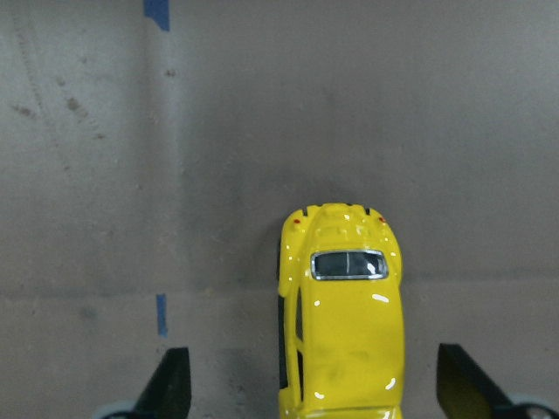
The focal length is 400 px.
The three-part move needed to put the fingertips on the yellow beetle car is 0.9 centimeters right, 4.4 centimeters up and 1.6 centimeters back.
